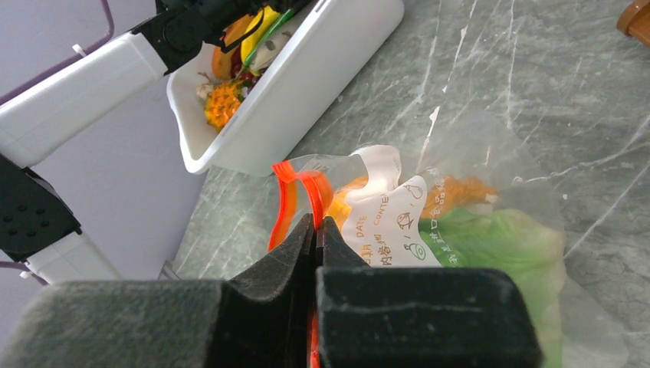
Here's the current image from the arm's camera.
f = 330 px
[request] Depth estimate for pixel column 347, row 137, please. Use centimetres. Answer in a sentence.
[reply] The camera sees pixel column 347, row 137 at a depth of 51.9 cm.
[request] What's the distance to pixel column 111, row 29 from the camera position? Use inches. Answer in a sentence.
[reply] In this image, the depth of pixel column 111, row 29 is roughly 23.6 in.
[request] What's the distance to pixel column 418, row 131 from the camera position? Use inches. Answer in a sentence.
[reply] Measured from the camera, pixel column 418, row 131 is 17.4 in away.
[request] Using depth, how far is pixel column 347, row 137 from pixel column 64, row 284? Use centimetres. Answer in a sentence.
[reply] The actual distance between pixel column 347, row 137 and pixel column 64, row 284 is close to 49.3 cm.
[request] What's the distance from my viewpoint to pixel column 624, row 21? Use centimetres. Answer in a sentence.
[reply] Looking through the camera, pixel column 624, row 21 is about 30.3 cm away.
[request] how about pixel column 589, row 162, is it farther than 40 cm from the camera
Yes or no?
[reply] no
